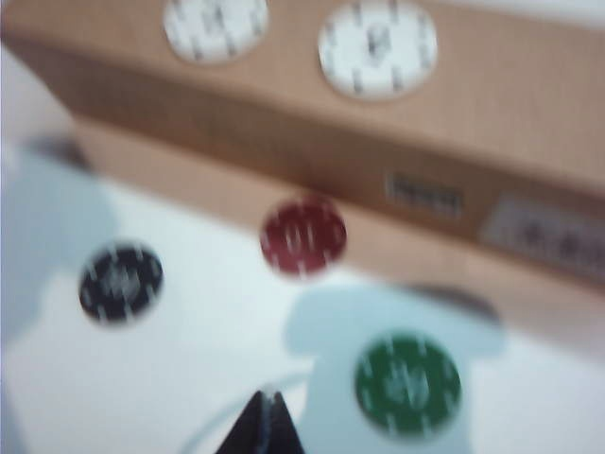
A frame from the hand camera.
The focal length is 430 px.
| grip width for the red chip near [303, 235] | 3.8 centimeters. |
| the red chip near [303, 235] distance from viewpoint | 19.2 centimeters. |
